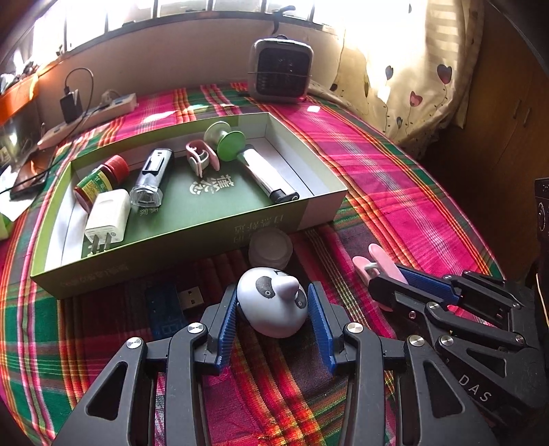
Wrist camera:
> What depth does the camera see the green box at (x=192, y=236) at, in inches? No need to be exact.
Approximately 4 inches.
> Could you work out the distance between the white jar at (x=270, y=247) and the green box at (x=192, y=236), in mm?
Approximately 48 millimeters.
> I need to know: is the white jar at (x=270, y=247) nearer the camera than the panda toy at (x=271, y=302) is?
No.
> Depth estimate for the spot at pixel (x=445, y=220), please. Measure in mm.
Approximately 209 millimeters.
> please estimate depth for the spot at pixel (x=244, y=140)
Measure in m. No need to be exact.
Approximately 0.20 meters.
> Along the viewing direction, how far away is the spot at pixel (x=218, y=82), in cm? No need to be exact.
Approximately 44 centimeters.
